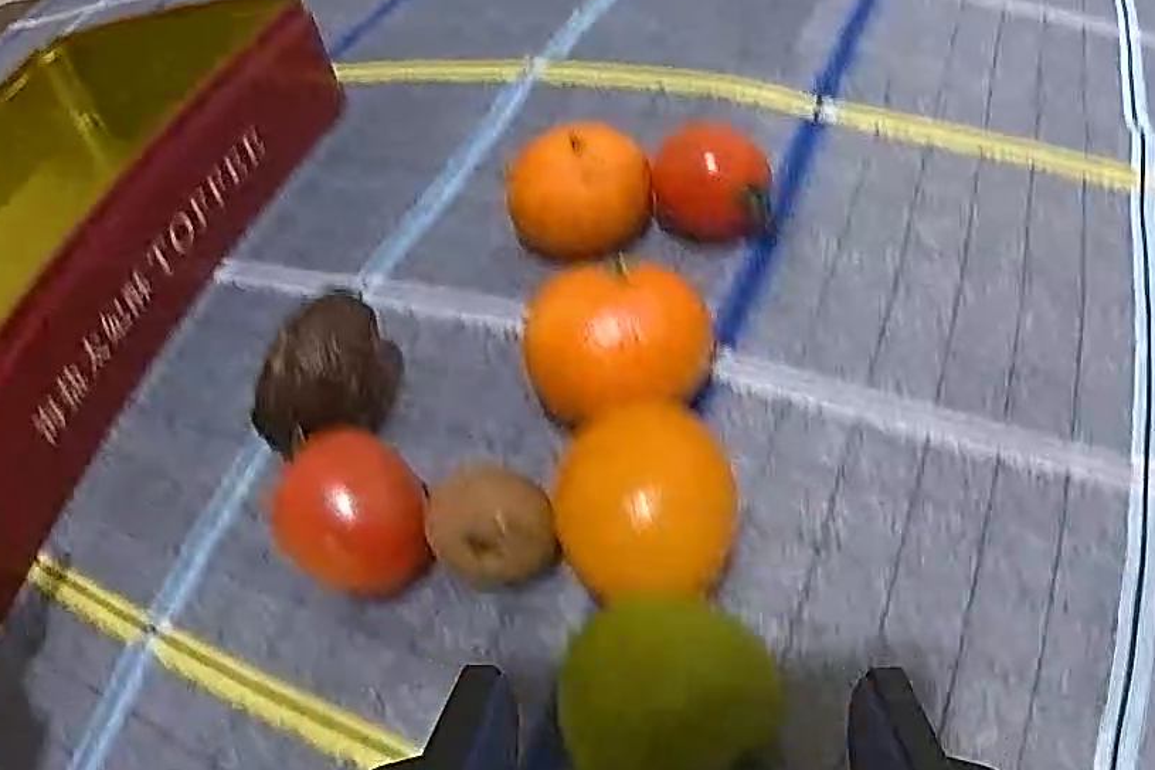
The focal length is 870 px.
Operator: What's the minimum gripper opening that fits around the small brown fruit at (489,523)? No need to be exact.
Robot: Around 1 in
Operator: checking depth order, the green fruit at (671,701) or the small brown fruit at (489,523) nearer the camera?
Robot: The green fruit
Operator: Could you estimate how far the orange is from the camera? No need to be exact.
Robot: Around 6 in
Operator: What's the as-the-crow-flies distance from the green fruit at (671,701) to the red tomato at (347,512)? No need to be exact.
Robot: Around 3 in
